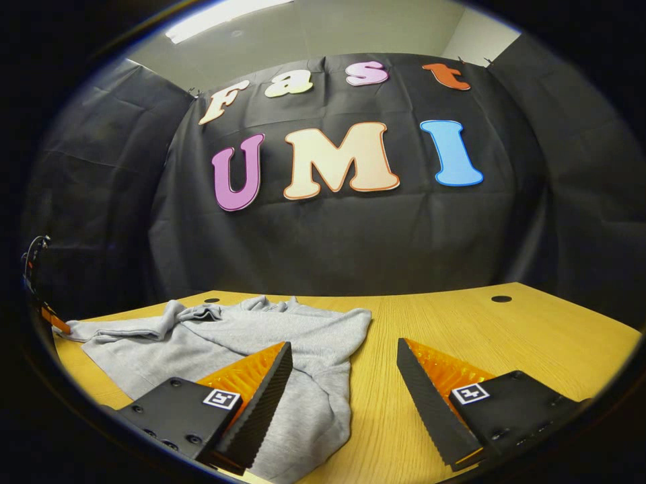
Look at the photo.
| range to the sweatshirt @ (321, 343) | 34 centimeters |
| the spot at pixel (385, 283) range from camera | 64 centimeters |
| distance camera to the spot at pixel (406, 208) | 62 centimeters |
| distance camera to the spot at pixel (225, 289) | 81 centimeters |
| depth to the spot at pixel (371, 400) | 18 centimeters |
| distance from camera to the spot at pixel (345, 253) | 67 centimeters |
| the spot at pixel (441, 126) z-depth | 58 centimeters |
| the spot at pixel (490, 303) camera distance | 39 centimeters |
